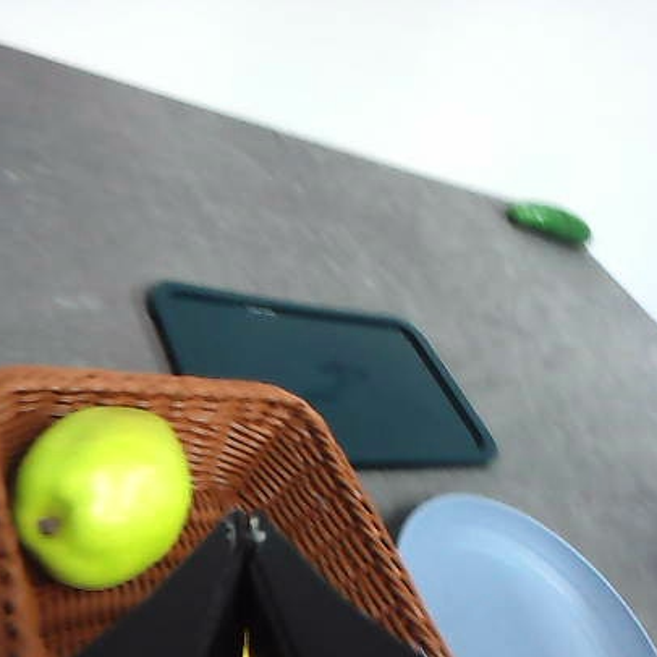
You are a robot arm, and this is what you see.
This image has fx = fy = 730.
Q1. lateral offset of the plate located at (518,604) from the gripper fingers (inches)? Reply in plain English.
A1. To line the gripper up with the plate located at (518,604), it needs to move 6.9 inches right.

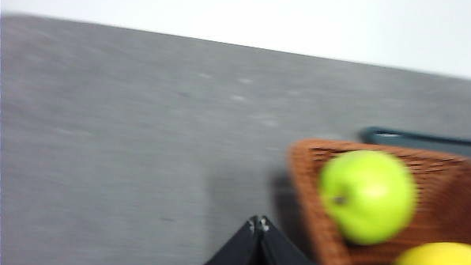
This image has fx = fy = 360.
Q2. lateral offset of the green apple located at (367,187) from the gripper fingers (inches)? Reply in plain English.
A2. To line the gripper up with the green apple located at (367,187), it needs to move 3.0 inches right.

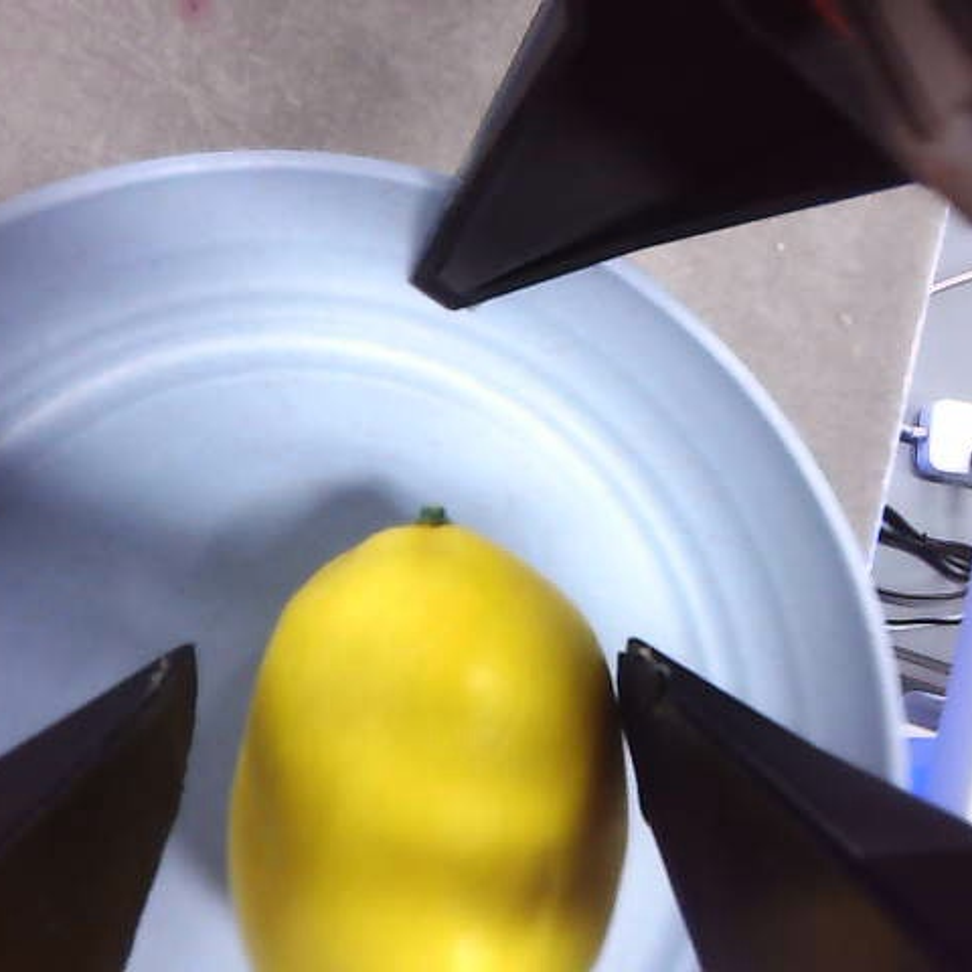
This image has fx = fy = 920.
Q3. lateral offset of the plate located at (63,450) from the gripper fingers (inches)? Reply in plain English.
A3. To line the gripper up with the plate located at (63,450), it needs to move 2.7 inches left.

